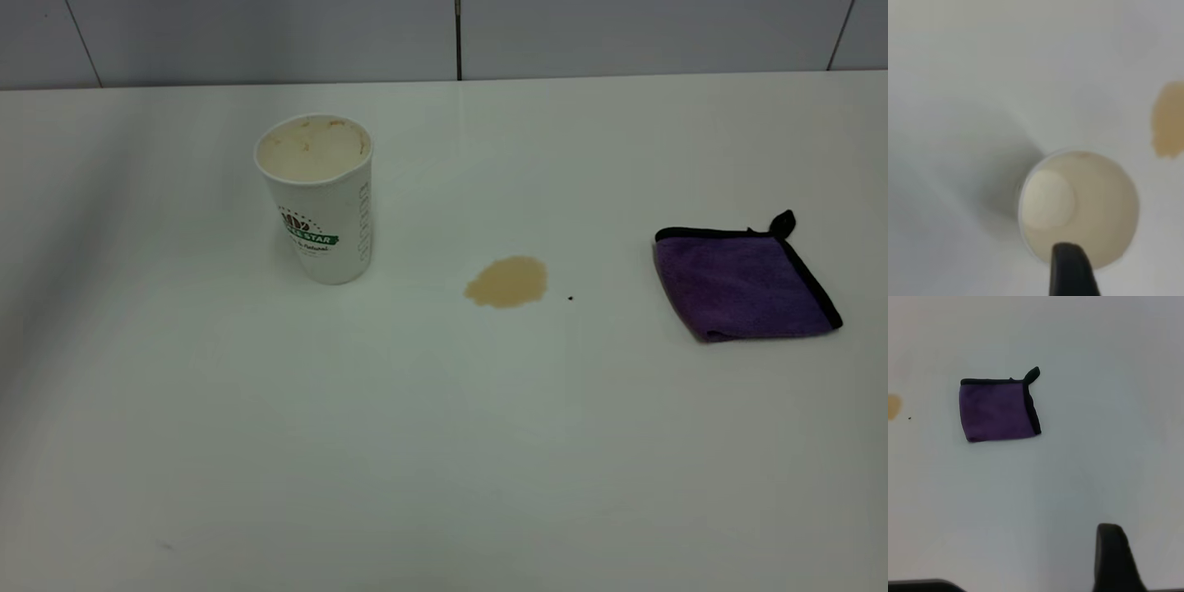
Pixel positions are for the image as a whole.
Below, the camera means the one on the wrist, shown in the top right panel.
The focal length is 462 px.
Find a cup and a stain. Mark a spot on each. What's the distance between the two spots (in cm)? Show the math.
Cup: pixel (1079, 206), depth ≈ 44.5 cm
Stain: pixel (1178, 120), depth ≈ 46.9 cm
Gap across the image ≈ 13.4 cm
Depth gap = 46.9 - 44.5 = 2.4 cm
Distance = √(gap across the image² + depth gap²) = √(13.4² + 2.4²) = 13.6 cm
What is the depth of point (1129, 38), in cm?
46.3
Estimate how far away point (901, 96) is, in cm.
44.6
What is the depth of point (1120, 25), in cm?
46.2
